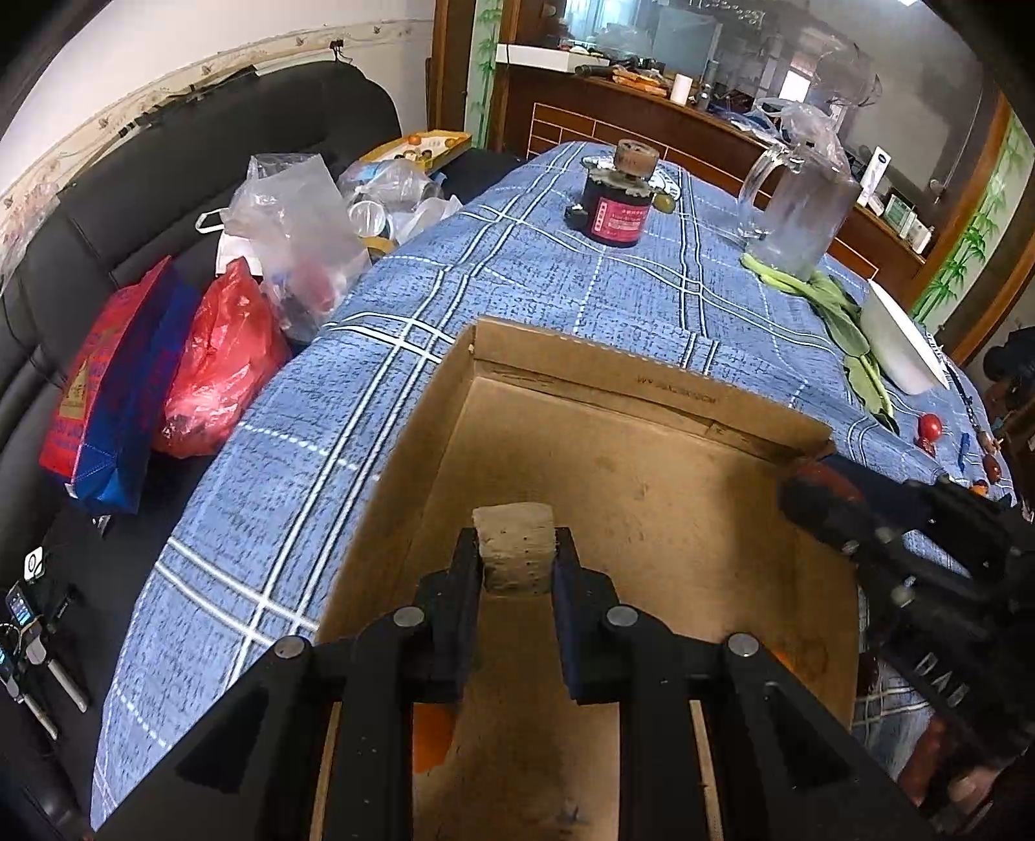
### Please identify which of the pale beige chunk and the brown cardboard tray is nearest the camera.
The pale beige chunk.

### For the pale beige chunk, is its width over 1 centimetre? Return a boolean.
True

### Does the dark jar or the orange sit farther from the camera?
The dark jar.

